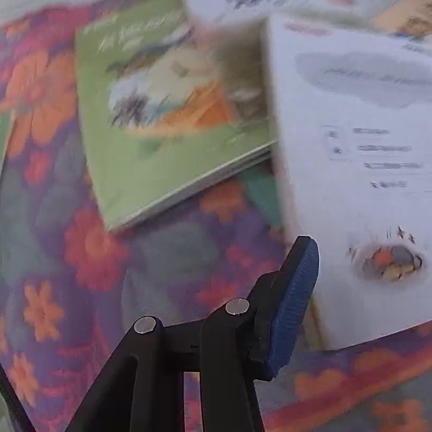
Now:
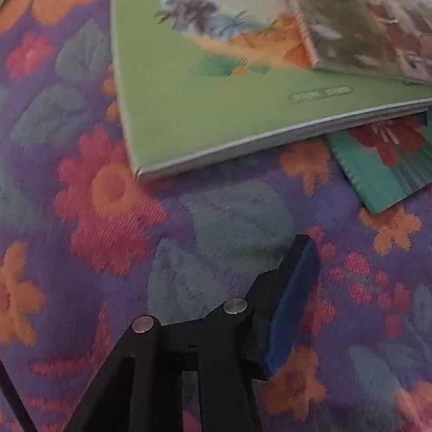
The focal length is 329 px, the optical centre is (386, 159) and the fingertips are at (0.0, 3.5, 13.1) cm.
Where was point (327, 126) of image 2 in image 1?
[229, 169]
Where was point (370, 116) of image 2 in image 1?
[263, 153]
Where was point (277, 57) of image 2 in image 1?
[189, 126]
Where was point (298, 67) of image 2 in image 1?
[207, 129]
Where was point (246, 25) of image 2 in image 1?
[168, 107]
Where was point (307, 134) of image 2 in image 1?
[219, 178]
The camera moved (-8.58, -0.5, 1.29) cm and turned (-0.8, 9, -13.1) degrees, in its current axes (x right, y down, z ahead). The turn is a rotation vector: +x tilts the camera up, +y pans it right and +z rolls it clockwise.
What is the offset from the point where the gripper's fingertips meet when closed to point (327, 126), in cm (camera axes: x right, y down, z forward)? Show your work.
Same point in image 1: (229, 169)
Lens distortion: too large to triangulate
Depth ~ 14.1 cm
Right of the camera = (x - centre x) * depth / focal length = (327 - 386) * 14.1 / 329 = -2.5 cm
Down from the camera = (y - centre y) * depth / focal length = (126 - 159) * 14.1 / 329 = -1.4 cm
Offset = (right, down, depth) - fingertips = (-2.5, -1.4, 14.1) - (0.0, 3.5, 13.1) = (-2.5, -4.9, 1.0) cm
Between the fingers? no
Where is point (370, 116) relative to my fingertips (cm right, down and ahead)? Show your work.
Same point in image 1: (263, 153)
Lens distortion: small
With the camera's turn undone = (263, 153) rotated by (0.8, -9, 13.1) degrees = (206, 112)
Parallax in x = 206 - 370 = -164 px
Pixels from centre = 206 - 386 = -180 px
Depth = (focal length * move right - pixels from centre * move ahead) / parallax = (329 * (-8.58) - (-180) * 1.29) / (-164) = (-2822.82 - (-232.2)) / (-164) = -2590.62 / (-164) = 15.8 cm
Right of the camera = (x - centre x) * depth / focal length = (370 - 386) * 15.8 / 329 = -0.8 cm
Down from the camera = (y - centre y) * depth / focal length = (116 - 159) * 15.8 / 329 = -2.1 cm
Offset = (right, down, depth) - fingertips = (-0.8, -2.1, 15.8) - (0.0, 3.5, 13.1) = (-0.8, -5.6, 2.7) cm
Between the fingers? no
